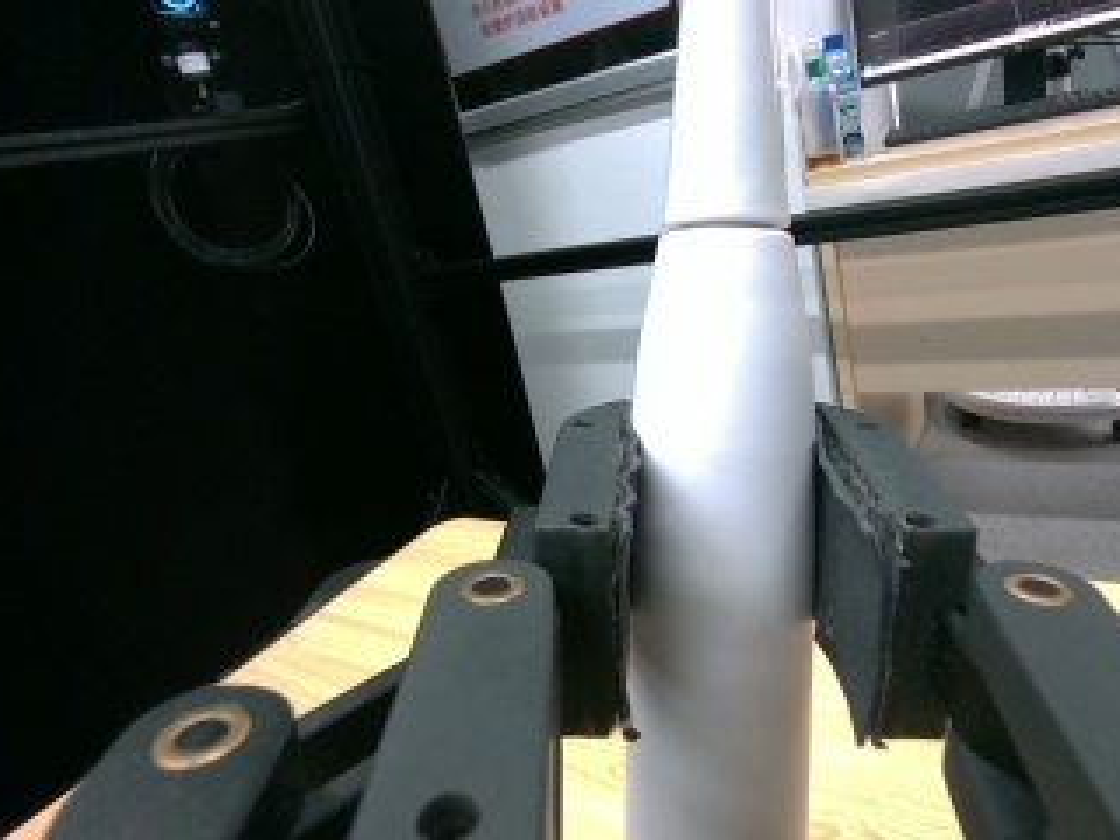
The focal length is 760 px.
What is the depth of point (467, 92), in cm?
158.9
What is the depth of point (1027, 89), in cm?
154.2
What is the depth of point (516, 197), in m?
1.62
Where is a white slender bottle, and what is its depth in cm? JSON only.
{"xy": [722, 379], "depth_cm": 9.3}
